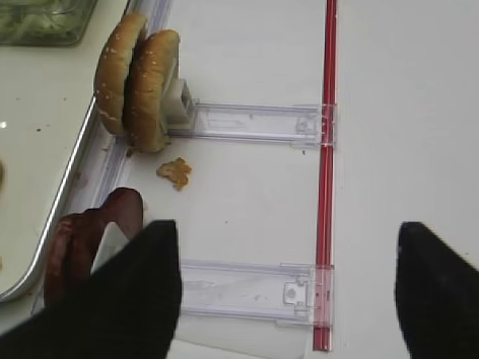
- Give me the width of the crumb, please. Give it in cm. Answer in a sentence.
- My estimate is 2.4cm.
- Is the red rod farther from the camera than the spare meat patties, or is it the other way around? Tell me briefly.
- The red rod, I'd say.
